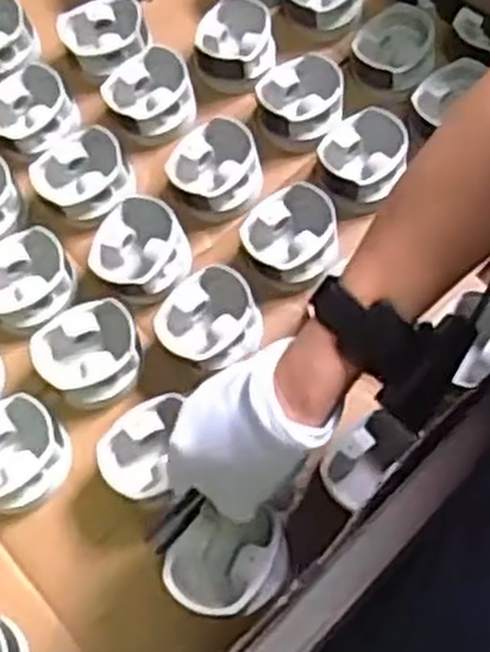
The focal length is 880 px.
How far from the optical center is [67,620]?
2.151ft

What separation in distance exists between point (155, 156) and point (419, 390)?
0.381m

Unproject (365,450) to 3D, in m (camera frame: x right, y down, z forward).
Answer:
(0.087, 0.087, 0.631)

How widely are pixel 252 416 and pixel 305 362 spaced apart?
0.042 metres

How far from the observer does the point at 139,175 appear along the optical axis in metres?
0.792

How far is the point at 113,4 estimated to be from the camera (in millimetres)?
800

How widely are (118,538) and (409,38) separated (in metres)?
0.487

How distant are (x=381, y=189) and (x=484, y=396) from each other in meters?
0.317

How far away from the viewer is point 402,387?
0.505 metres

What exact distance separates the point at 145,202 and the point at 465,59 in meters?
0.299

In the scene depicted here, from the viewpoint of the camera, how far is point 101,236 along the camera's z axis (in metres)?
0.721

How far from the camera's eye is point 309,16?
2.588 feet

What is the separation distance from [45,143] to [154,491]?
0.324 metres

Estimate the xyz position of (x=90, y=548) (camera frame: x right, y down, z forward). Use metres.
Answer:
(-0.109, 0.158, 0.672)

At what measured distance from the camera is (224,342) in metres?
0.674

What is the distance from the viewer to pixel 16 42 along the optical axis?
2.652 ft

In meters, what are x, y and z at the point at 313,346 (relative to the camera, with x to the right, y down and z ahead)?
(0.039, 0.010, 0.494)

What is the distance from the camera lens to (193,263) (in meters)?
0.746
